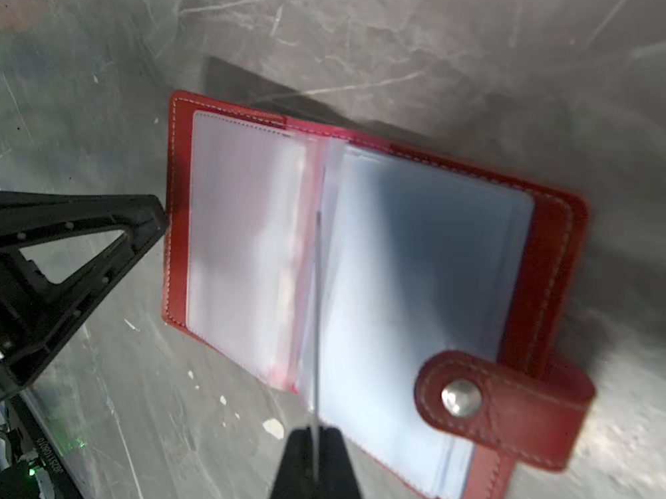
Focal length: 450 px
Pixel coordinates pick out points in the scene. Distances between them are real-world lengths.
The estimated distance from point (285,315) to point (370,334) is 0.036 m.
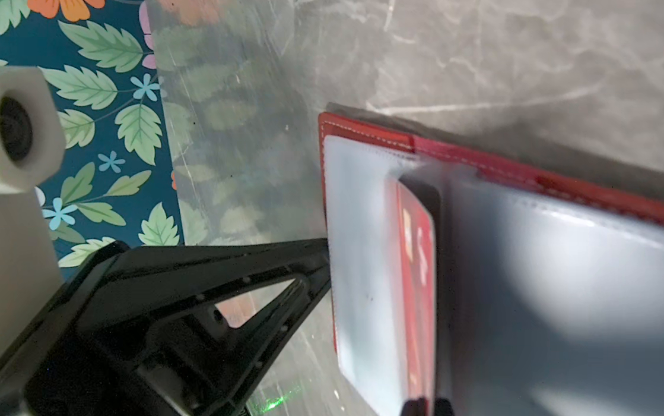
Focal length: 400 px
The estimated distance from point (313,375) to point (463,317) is 0.155 m.
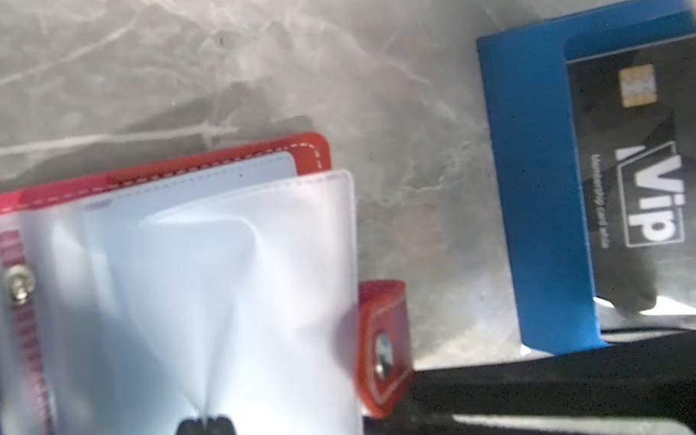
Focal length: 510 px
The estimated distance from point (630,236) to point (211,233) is 0.144 m.
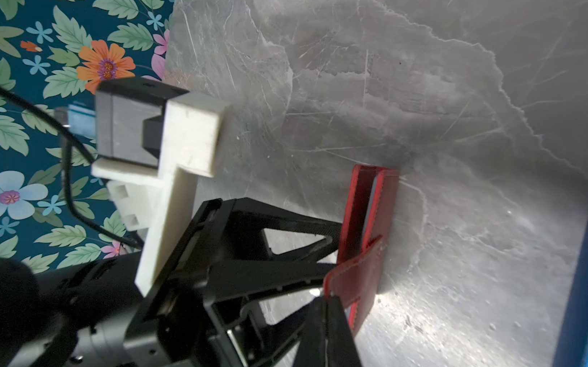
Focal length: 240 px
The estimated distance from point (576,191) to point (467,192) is 0.055 m.
